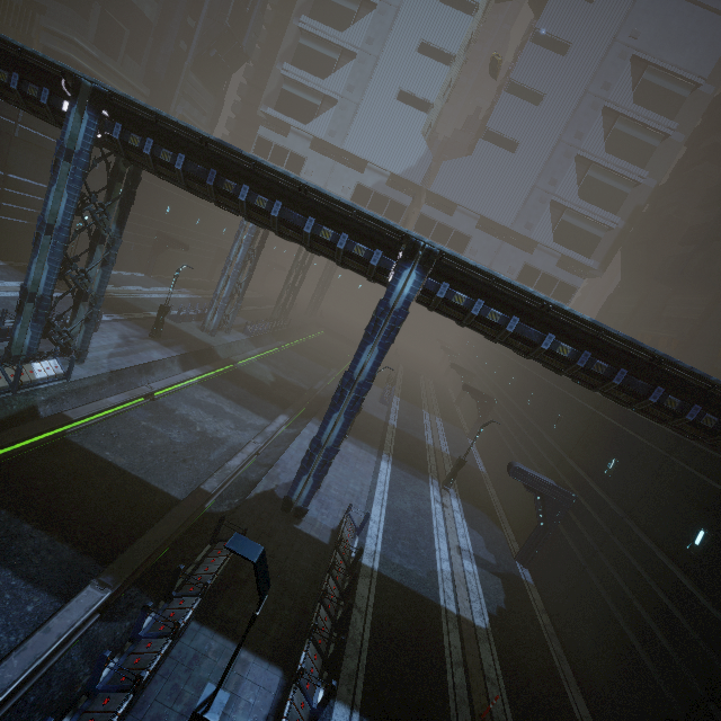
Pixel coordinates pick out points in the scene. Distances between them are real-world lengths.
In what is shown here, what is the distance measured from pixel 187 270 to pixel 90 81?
34.9 metres

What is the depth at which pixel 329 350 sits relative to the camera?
49.5 metres

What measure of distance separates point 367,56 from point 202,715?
6221 centimetres

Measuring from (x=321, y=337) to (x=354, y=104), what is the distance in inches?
1269

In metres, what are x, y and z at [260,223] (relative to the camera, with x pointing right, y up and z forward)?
(-3.85, 5.29, 13.92)

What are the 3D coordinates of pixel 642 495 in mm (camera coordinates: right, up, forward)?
(11938, -5695, 15250)

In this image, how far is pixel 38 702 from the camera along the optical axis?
7781 millimetres

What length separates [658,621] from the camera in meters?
12.1

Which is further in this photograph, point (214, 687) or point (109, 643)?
point (109, 643)

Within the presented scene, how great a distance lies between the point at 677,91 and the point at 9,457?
7010 centimetres

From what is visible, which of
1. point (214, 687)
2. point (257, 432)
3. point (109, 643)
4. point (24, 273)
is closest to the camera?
point (214, 687)

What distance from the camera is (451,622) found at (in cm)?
1377

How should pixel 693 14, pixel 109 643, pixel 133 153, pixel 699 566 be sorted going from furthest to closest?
1. pixel 693 14
2. pixel 133 153
3. pixel 699 566
4. pixel 109 643

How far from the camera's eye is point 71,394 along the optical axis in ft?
54.9

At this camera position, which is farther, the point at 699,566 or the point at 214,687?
the point at 699,566

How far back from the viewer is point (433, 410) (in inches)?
1609

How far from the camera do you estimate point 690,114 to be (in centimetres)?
4619

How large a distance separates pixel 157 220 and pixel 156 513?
3365 centimetres

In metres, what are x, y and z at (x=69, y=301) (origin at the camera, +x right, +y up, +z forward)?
(-19.70, 4.00, 24.39)

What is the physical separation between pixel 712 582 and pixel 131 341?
2941cm

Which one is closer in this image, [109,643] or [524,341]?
[109,643]

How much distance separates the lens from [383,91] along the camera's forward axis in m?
48.1

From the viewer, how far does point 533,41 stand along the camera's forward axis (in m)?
45.0
